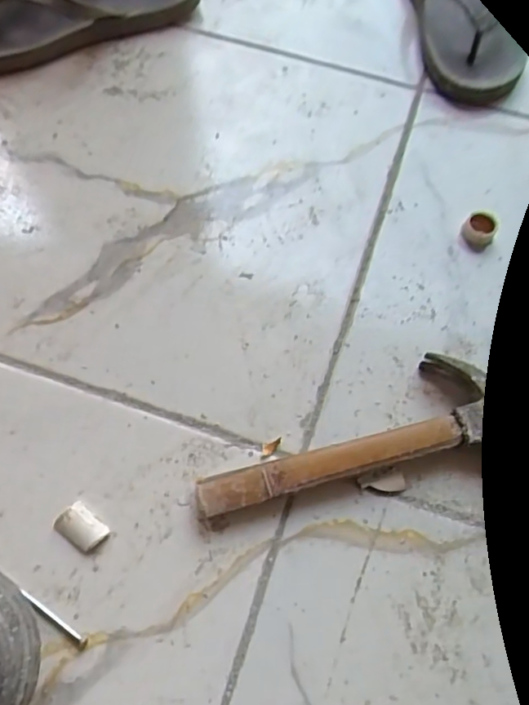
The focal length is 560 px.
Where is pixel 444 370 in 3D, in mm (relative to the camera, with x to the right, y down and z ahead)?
(131, 13, 408)

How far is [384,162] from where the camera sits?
50.3 cm

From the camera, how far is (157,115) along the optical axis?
52.9 centimetres

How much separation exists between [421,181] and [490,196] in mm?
61

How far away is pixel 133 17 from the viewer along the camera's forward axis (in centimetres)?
55.9

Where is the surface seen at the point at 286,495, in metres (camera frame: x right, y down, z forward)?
(0.014, 0.095, 0.372)

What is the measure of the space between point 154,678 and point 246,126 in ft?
1.460

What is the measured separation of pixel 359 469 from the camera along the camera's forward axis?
369 mm

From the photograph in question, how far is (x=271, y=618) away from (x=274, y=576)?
2.4 centimetres

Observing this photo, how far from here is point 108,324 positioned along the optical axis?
43.1 cm

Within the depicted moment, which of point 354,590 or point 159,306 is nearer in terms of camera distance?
point 354,590

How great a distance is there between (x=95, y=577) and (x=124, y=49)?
492mm

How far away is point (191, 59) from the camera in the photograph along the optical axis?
552 mm

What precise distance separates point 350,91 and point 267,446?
355 millimetres

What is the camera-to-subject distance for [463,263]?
1.505ft

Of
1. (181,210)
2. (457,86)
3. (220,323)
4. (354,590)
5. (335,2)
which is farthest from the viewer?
(335,2)

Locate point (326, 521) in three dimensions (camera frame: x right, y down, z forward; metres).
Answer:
(0.041, 0.112, 0.369)

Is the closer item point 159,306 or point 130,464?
point 130,464

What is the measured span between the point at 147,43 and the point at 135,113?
0.301ft

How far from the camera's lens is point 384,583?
353 millimetres

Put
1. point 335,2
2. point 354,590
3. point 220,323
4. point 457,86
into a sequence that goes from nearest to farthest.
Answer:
point 354,590
point 220,323
point 457,86
point 335,2

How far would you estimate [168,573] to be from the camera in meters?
0.351

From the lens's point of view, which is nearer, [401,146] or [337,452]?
[337,452]
